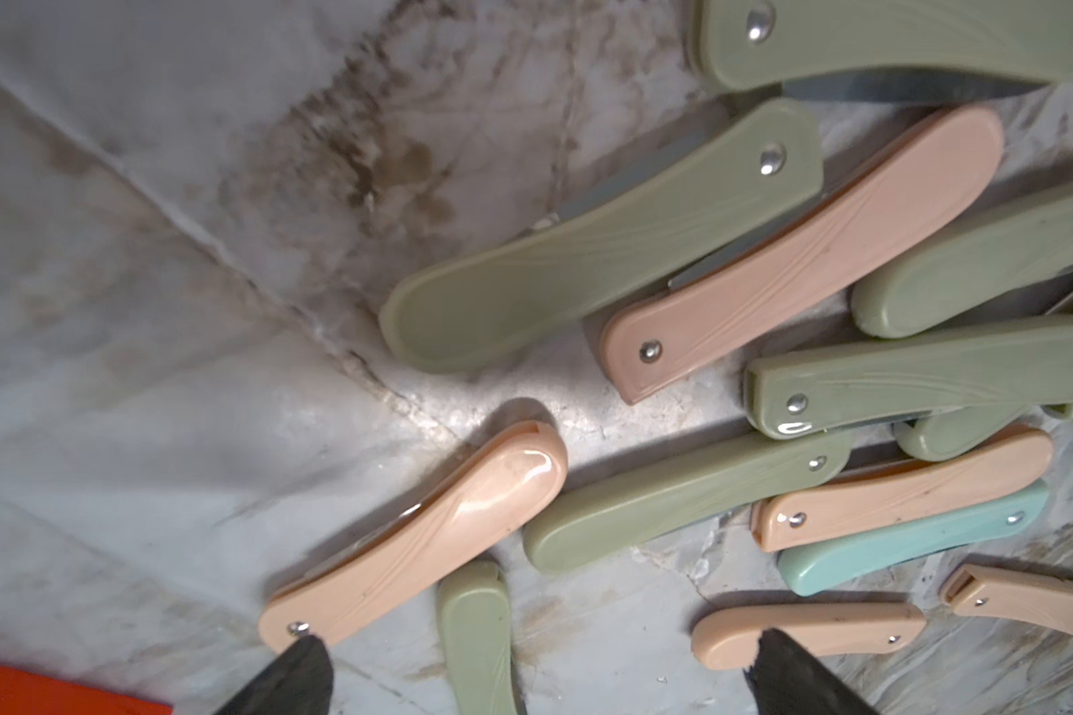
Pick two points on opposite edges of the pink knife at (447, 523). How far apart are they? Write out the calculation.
Real size: about 9.9 cm
Edges: (272, 649), (563, 441)
Apparent size = sqrt((563 - 272)^2 + (649 - 441)^2) = 358 px
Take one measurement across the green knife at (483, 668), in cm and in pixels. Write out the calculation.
Real size: about 2.2 cm
Edges: (446, 675), (514, 664)
Apparent size = sqrt((514 - 446)^2 + (675 - 664)^2) = 69 px
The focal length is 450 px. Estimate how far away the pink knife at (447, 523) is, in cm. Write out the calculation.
Depth = focal length * real size / apparent size = 450 * 9.9 / 358 = 12.4 cm
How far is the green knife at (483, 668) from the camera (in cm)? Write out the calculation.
Depth = focal length * real size / apparent size = 450 * 2.2 / 69 = 14.3 cm
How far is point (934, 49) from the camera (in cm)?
8.9
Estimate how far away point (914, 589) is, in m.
0.184
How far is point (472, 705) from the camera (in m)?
0.154
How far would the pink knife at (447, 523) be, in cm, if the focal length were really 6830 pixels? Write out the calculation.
Depth = focal length * real size / apparent size = 6830 * 9.9 / 358 = 188.9 cm
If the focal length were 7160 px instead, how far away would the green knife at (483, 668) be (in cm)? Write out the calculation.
Depth = focal length * real size / apparent size = 7160 * 2.2 / 69 = 228.3 cm
